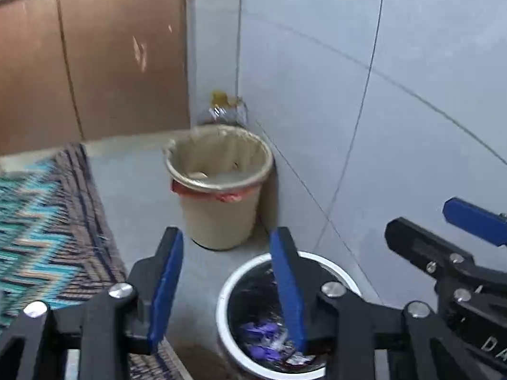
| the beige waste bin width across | 22 cm |
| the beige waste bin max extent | 35 cm |
